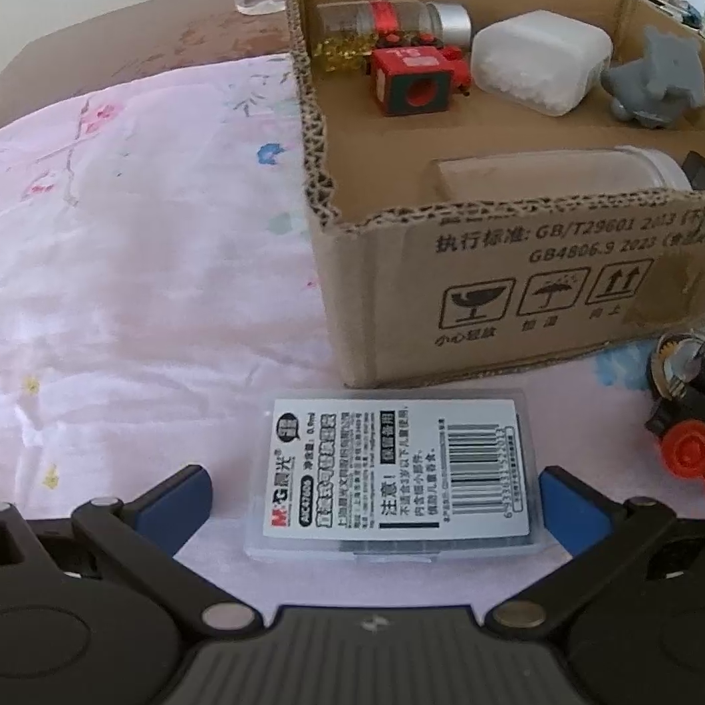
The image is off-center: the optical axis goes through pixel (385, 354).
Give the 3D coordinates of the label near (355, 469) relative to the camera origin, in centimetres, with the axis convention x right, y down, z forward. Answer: (-0.6, 3.4, 14.4)
